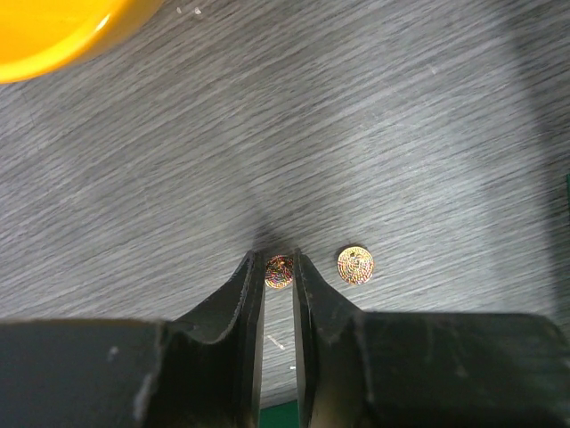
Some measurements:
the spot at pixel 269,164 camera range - 14 centimetres.
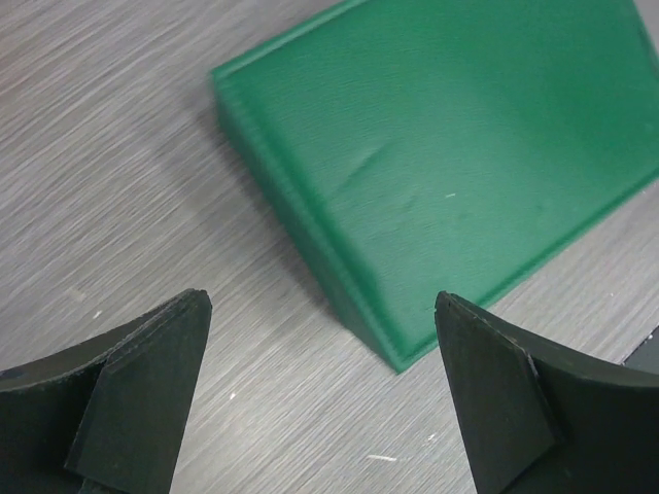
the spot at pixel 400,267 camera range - 20 centimetres.
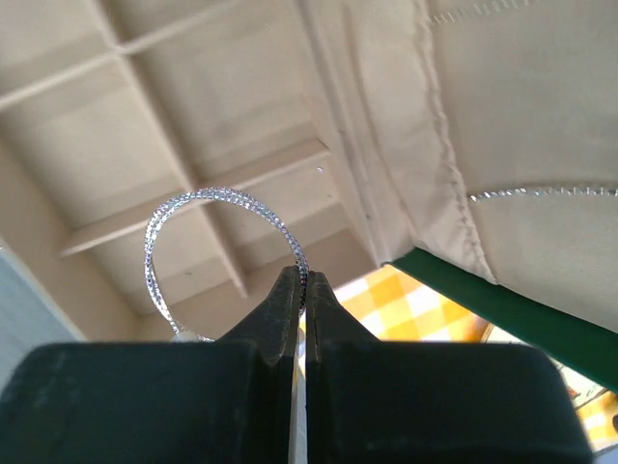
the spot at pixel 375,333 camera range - 32 centimetres.
